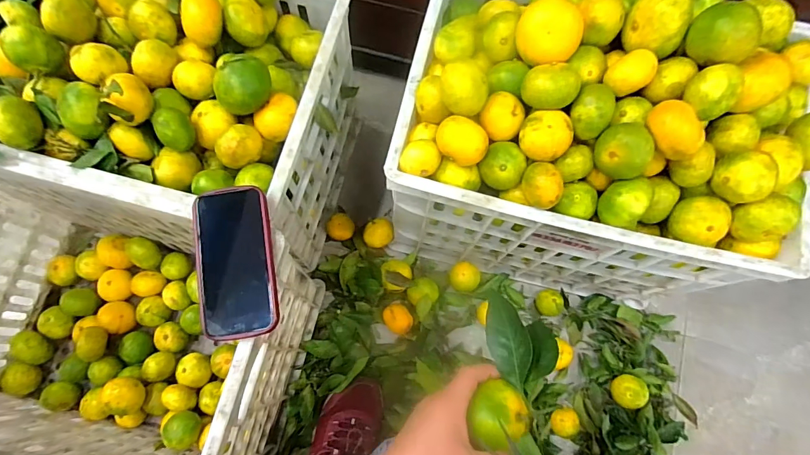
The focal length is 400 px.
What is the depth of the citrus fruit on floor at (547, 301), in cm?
73.8
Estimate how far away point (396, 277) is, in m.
0.72
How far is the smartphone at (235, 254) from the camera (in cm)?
43.5
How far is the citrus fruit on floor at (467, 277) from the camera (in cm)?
73.8
